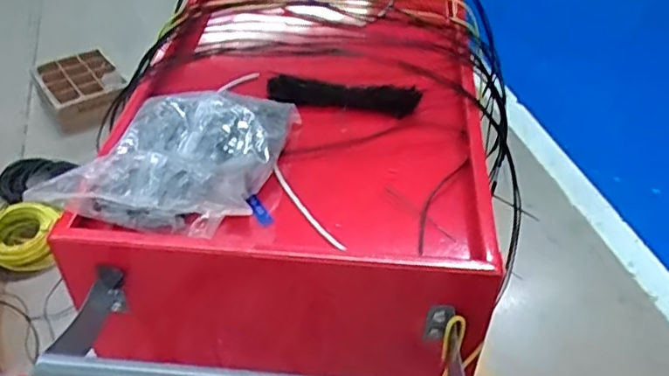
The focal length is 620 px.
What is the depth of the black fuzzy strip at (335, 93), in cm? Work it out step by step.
Opposite edges: (266, 88), (419, 103)
Real size ≈ 19.7 cm
Size in the image = √((419 − 266)² + (103 − 88)²) = 154 px
Distance from the camera = focal length × real size / size in the image = 620 × 19.7 / 154 = 79.3 cm
